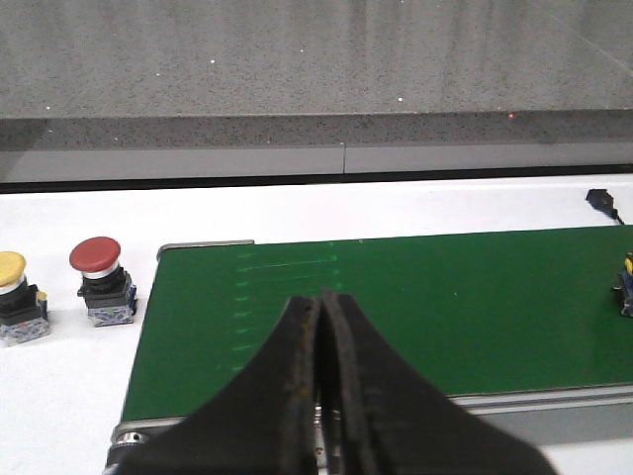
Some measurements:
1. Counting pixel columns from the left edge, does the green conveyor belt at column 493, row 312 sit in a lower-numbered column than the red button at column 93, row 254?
no
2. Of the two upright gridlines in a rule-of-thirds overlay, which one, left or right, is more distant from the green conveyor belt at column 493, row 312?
left
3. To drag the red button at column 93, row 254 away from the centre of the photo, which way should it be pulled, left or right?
left
